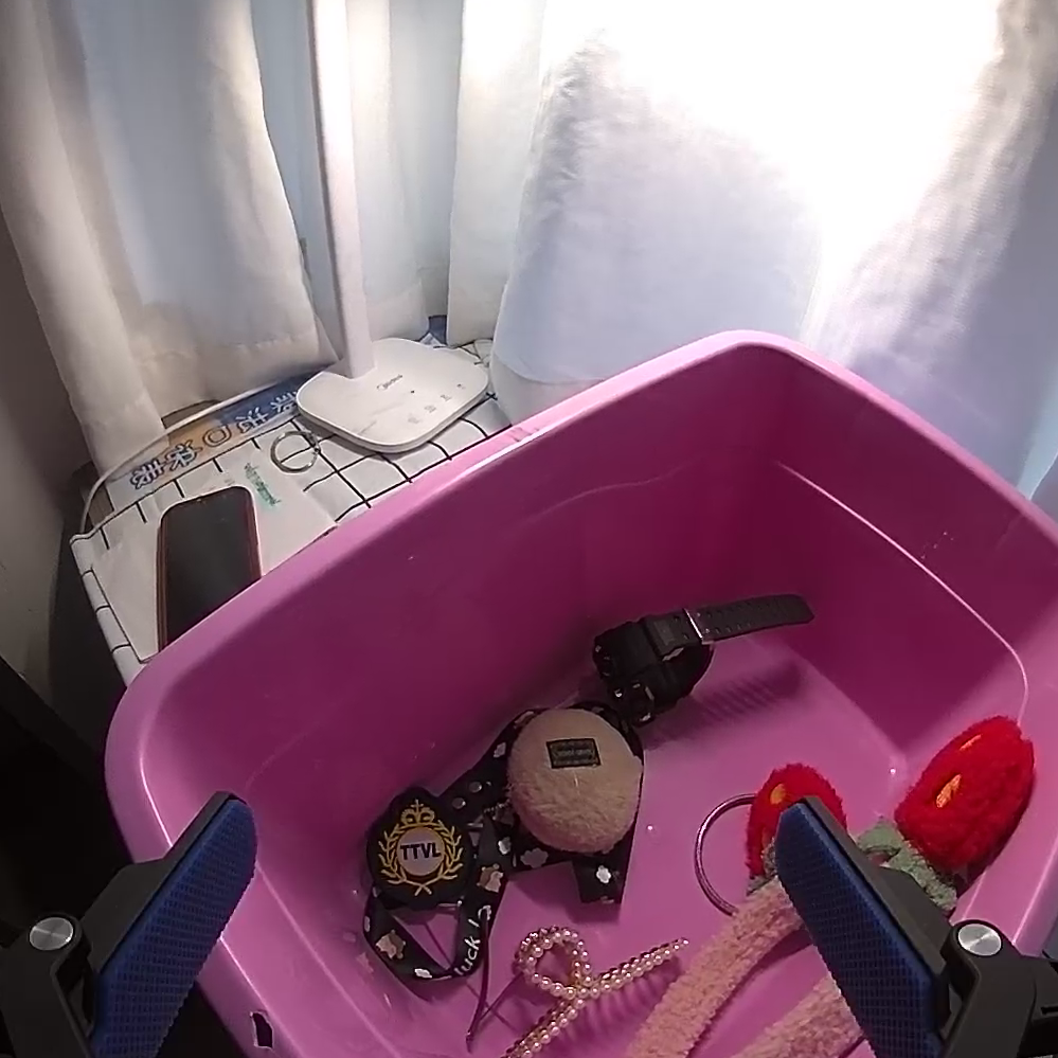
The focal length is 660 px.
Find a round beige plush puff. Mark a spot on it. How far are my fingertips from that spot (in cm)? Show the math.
Where the fingertips would meet: pixel (516, 785), depth ≈ 13.1 cm
Round beige plush puff: pixel (572, 808), depth ≈ 29.4 cm
Forward = object depth - fingertip depth = 29.4 - 13.1 = 16.3 cm
Right of the fingertips ≈ 2.5 cm
Down from the fingertips ≈ 5.5 cm
Straight-line distance = √(forward² + right² + down²) = √(16.3² + 2.5² + 5.5²) = 17.4 cm
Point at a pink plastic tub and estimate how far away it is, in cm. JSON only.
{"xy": [731, 469], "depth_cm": 34.0}
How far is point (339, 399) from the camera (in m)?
0.52
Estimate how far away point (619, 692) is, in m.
0.34
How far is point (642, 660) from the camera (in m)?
0.33
